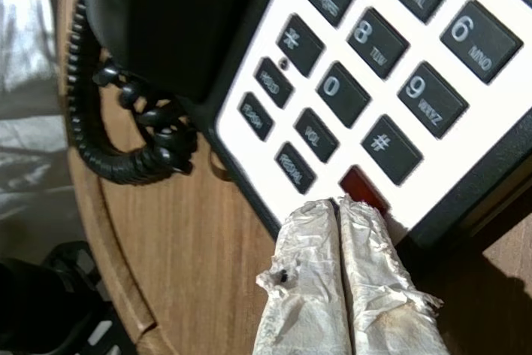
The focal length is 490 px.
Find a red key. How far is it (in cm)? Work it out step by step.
Location: (363, 186)
Endpoints: (345, 173), (386, 214)
Span in the image = √((386 − 345)² + (214 − 173)²) = 58 px
Real span ≈ 1.5 cm
Depth = focal length × real span ÷ span in the image = 490 × 1.5 ÷ 58 = 12.7 cm
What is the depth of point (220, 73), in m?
0.156
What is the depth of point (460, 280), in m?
0.145
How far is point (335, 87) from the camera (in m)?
0.124
